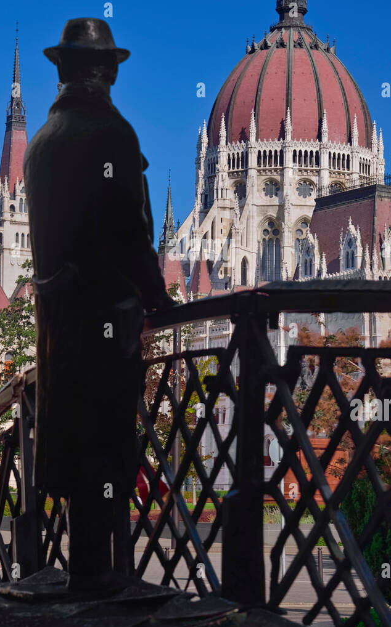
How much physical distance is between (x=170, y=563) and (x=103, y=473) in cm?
99

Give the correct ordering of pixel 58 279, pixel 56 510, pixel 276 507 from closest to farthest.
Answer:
pixel 58 279, pixel 56 510, pixel 276 507

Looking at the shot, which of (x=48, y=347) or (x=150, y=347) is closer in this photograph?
(x=48, y=347)

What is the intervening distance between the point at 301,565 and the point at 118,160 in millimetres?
2048

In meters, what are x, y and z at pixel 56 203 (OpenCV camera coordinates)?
(-0.66, -0.52, 5.64)

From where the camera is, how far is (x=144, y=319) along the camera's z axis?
5907 millimetres

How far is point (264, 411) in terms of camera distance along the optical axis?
5584 millimetres

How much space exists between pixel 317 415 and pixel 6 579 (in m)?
25.5

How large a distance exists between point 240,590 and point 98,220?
1815 millimetres

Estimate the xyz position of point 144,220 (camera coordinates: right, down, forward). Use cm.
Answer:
(-24, -45, 569)

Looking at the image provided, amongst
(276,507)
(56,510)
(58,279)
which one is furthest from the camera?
(276,507)

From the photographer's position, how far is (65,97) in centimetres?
594

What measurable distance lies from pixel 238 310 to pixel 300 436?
722 millimetres

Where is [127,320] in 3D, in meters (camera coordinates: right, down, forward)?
(-0.32, 0.03, 5.61)

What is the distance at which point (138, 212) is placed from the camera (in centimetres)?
565

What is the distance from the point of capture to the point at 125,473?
569cm

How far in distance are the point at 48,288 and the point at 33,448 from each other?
2948mm

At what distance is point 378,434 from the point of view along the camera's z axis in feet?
16.2

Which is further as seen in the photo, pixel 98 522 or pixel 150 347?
pixel 150 347

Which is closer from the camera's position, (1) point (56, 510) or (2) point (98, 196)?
(2) point (98, 196)

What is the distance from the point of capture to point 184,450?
6222mm

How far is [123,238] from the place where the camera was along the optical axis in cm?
567

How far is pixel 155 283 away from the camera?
19.6ft
